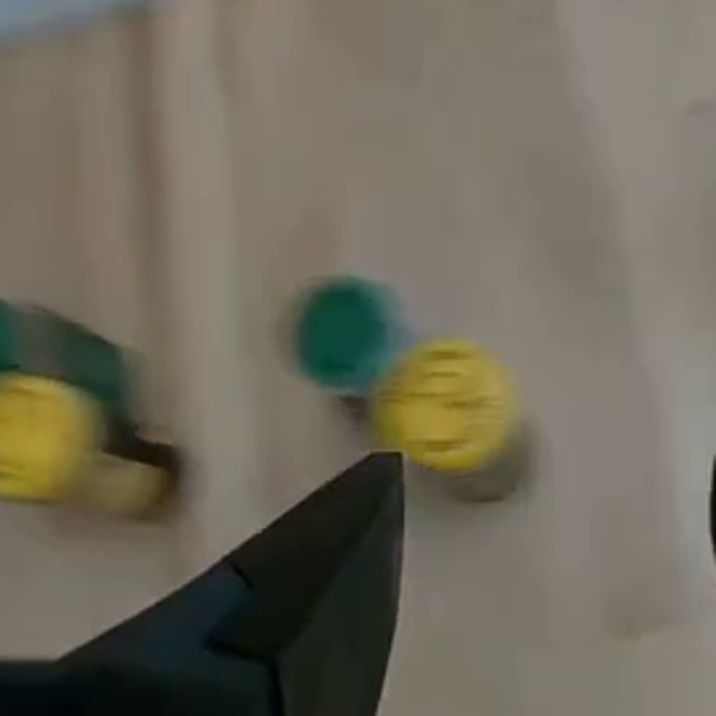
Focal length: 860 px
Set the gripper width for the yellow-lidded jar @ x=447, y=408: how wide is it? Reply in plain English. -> Best guess: 5.2 centimeters.
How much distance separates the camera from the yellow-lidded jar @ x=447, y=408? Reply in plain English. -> Depth: 30.7 centimeters.
